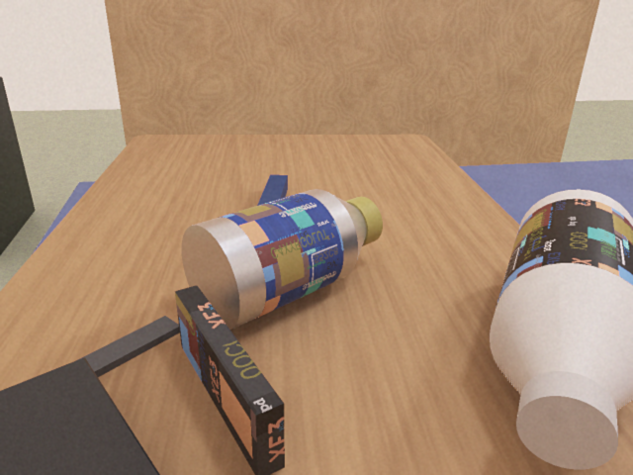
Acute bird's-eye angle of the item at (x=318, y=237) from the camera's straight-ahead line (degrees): 48
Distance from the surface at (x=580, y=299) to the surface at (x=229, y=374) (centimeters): 13.2
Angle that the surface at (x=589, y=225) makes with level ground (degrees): 1
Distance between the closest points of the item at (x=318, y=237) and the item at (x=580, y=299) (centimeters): 7.6
